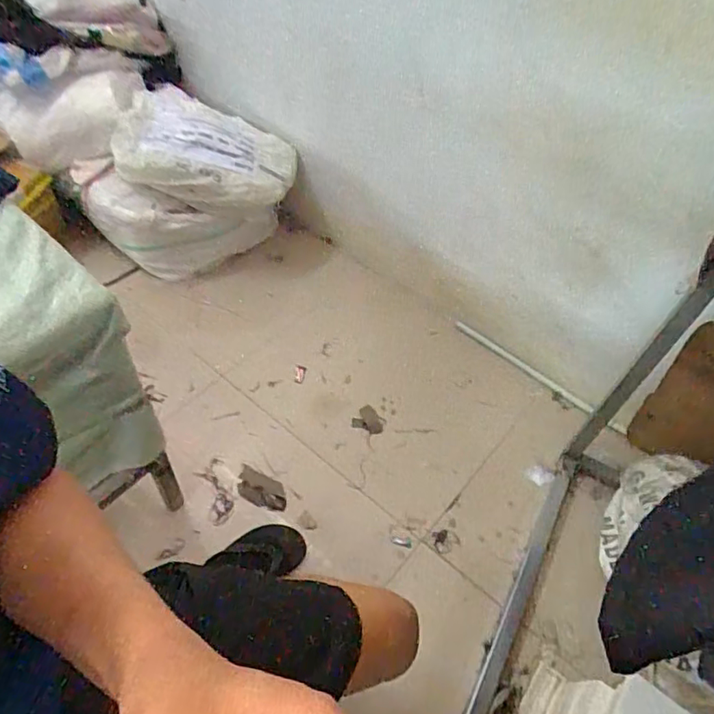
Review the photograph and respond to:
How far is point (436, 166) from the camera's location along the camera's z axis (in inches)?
45.18

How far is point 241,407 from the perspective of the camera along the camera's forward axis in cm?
120.2

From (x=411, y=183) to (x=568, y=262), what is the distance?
1.282 ft

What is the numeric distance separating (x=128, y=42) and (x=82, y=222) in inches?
16.96

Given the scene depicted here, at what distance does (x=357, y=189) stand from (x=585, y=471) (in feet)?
2.795

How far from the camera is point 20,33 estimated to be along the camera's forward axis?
1.267 meters

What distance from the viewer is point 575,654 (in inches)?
37.08

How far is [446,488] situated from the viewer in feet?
3.726

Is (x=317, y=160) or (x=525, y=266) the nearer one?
(x=525, y=266)

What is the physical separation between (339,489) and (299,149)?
0.871 meters

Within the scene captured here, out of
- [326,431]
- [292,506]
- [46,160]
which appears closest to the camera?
[292,506]

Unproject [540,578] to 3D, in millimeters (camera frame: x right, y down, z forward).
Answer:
(348, 420, 1027)

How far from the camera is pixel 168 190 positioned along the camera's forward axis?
49.52 inches

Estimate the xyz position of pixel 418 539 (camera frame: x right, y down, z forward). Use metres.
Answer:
(0.120, 0.356, 1.057)

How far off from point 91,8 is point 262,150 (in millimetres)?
493

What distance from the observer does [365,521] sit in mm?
1063

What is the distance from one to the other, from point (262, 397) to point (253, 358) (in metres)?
0.125

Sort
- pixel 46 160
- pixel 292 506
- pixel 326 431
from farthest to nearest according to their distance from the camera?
pixel 46 160 > pixel 326 431 > pixel 292 506

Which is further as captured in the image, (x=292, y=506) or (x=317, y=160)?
(x=317, y=160)

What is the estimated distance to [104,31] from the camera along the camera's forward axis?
4.102ft

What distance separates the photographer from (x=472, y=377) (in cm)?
129.6

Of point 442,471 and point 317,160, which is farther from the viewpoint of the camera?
point 317,160

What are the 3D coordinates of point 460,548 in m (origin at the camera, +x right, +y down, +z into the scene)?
(0.201, 0.372, 1.051)
